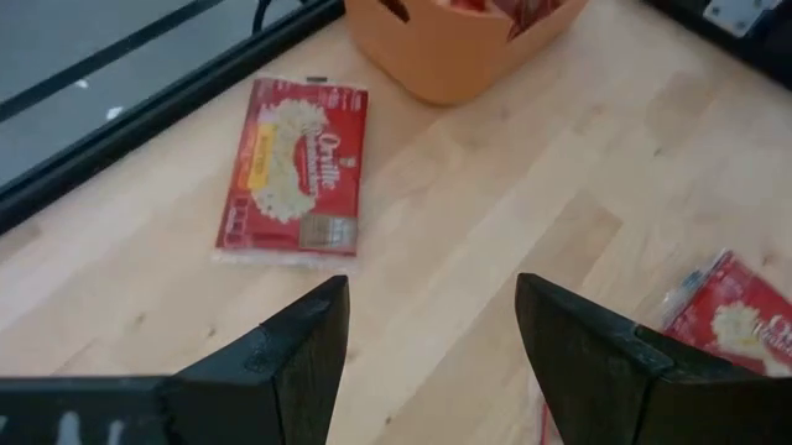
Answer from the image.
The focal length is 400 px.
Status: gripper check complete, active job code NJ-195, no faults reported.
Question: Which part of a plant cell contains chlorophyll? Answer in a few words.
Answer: The chloroplast

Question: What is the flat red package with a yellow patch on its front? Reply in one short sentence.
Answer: It is a packet of Orville popcorn.

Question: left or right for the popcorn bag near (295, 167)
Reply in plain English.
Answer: I'm going with left.

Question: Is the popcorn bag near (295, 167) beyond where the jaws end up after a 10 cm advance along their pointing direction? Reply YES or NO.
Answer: YES

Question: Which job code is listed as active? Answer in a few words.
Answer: NJ-195

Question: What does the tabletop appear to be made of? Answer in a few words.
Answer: Light-colored wood

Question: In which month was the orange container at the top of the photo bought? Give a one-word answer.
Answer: Unknown

